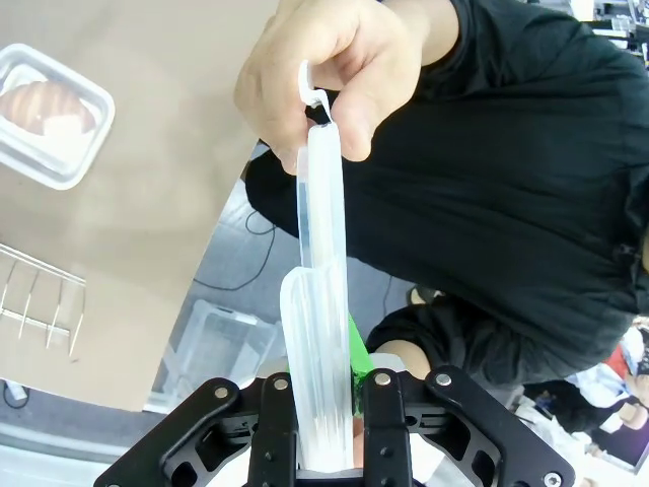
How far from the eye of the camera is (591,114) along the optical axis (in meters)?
0.323

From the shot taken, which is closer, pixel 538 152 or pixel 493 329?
pixel 538 152

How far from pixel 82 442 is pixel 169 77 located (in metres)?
1.713

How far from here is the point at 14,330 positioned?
395mm

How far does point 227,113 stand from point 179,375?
1.347m

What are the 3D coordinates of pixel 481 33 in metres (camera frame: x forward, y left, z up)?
(0.330, -0.171, 0.239)

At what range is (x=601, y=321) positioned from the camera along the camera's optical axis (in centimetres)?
34.8

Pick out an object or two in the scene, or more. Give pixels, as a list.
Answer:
- clear lid [321, 305]

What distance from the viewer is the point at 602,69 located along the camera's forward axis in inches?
12.03

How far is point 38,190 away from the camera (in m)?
0.384

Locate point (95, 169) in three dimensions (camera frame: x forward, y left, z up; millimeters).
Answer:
(428, 312, 112)

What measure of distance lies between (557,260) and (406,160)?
9.14 inches

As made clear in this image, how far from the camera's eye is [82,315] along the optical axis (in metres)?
0.462

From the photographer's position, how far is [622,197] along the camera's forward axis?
0.317 meters

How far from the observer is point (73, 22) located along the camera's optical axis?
34.1cm

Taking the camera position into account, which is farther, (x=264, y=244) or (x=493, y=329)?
(x=264, y=244)

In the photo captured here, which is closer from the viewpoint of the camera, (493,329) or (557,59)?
(557,59)

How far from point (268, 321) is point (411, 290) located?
3.188 ft
